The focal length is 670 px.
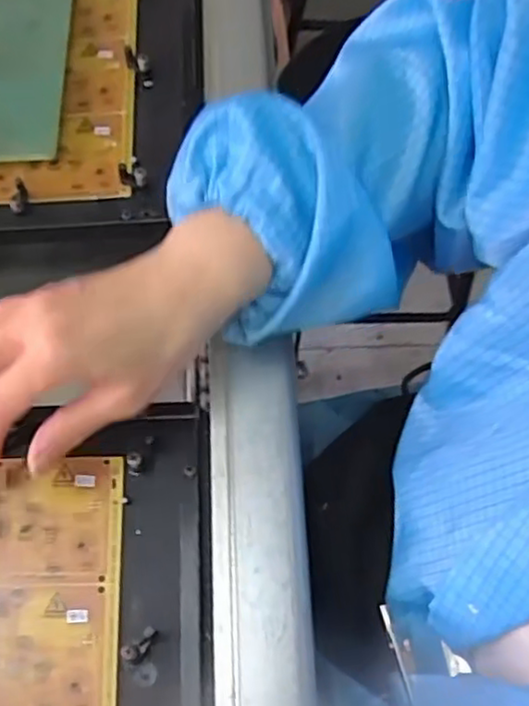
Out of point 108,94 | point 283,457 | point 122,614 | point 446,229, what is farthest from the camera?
point 108,94

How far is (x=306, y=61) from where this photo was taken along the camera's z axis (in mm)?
946

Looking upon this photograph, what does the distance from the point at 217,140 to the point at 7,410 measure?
0.163 meters

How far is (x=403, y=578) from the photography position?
33.1 centimetres

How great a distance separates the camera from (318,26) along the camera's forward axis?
1465mm

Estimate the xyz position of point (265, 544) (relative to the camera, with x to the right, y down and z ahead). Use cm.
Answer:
(0.0, 9.8, 33.1)

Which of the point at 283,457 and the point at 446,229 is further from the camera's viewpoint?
the point at 446,229

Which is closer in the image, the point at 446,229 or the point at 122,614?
the point at 122,614

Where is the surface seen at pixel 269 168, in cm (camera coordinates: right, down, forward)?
(0.0, -8.0, 32.7)

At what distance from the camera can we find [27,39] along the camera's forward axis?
0.518 meters

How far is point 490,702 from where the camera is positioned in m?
0.251

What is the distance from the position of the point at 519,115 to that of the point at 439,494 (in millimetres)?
171

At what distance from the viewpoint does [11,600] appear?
317 mm

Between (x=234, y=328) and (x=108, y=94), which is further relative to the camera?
(x=108, y=94)

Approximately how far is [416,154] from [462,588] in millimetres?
209

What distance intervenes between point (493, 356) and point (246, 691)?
19.2 centimetres

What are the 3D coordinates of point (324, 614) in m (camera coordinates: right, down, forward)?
(0.040, 0.178, 0.436)

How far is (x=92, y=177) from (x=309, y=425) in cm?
25.8

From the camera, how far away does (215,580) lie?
32.7 centimetres

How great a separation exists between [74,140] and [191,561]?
29.7 cm

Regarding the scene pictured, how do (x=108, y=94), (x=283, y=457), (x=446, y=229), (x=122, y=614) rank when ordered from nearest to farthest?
(x=122, y=614) < (x=283, y=457) < (x=446, y=229) < (x=108, y=94)

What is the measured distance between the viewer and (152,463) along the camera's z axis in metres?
0.357

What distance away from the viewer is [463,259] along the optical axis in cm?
40.2
